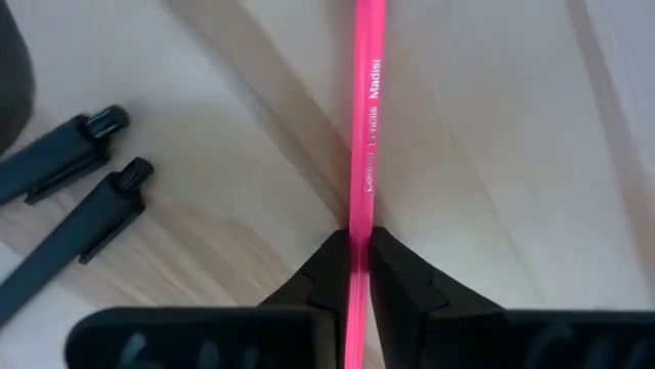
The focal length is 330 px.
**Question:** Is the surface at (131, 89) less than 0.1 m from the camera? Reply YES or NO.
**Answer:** YES

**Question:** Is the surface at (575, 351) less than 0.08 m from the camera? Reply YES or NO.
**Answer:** YES

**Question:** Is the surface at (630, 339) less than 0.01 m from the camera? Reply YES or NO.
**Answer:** NO

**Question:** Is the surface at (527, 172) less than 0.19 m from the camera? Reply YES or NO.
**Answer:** YES

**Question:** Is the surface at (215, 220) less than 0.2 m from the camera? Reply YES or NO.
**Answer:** YES

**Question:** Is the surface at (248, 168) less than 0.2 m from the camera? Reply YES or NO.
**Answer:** YES

